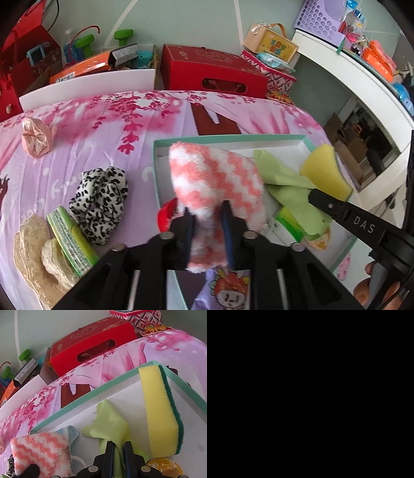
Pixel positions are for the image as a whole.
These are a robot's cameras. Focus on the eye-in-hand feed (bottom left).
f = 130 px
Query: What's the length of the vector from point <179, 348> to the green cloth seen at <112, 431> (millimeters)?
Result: Roughly 278 mm
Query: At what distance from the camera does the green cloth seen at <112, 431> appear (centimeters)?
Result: Roughly 13.7 cm
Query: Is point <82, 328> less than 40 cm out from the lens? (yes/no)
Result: No
